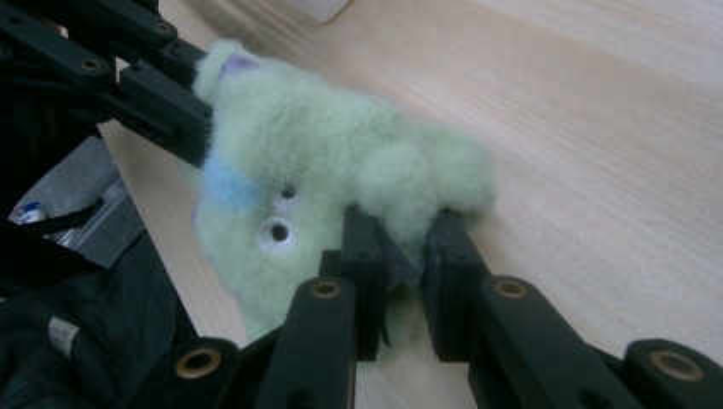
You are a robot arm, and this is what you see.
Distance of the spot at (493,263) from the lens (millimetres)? About 122 millimetres from the camera.
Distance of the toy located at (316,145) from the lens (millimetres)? About 91 millimetres from the camera.
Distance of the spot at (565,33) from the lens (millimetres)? About 144 millimetres from the camera.
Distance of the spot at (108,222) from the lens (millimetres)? About 1198 millimetres from the camera.
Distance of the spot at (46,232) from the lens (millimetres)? About 1211 millimetres from the camera.
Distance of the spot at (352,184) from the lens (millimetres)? About 91 millimetres from the camera.
